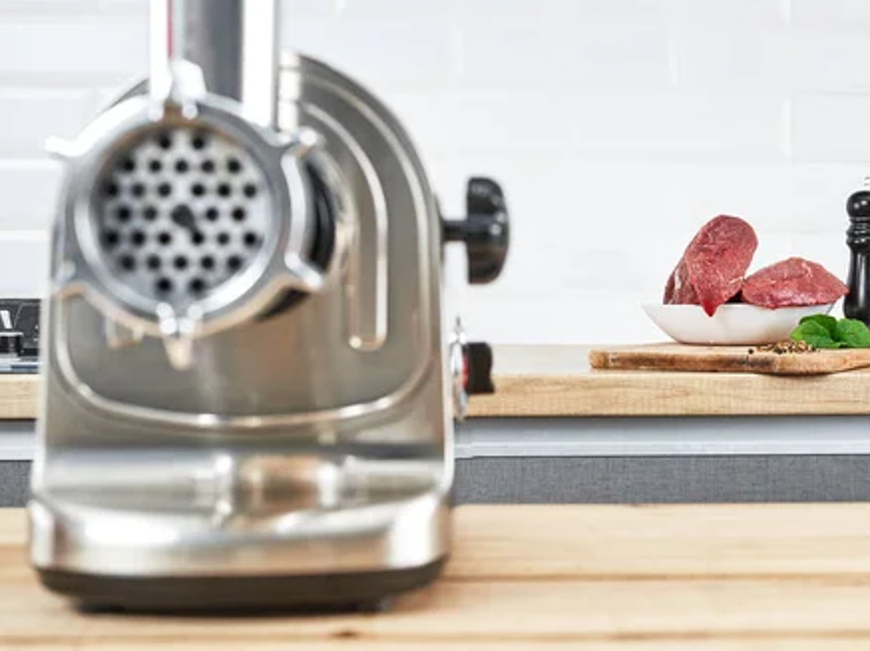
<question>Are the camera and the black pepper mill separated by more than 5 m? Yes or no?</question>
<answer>no</answer>
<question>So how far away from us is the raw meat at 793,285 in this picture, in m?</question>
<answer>2.61</answer>
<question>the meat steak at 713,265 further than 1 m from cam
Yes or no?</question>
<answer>yes</answer>
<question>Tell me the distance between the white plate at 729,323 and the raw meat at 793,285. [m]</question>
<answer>0.09</answer>
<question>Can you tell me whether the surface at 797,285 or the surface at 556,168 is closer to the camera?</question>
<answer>surface at 797,285</answer>
